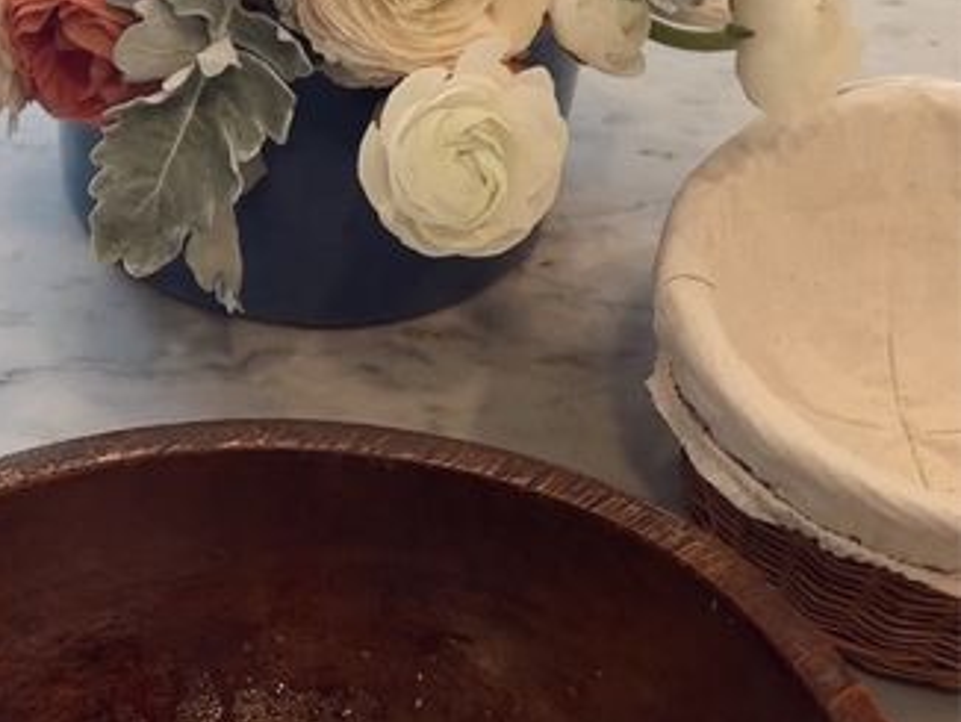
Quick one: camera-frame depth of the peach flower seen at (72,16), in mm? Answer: I'd say 911 millimeters.
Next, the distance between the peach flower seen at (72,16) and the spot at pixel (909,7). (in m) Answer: My estimate is 0.485 meters.
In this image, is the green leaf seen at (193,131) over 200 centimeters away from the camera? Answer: No
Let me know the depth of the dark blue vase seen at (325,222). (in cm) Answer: That's 101.8 centimeters.
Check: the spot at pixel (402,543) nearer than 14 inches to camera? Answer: No
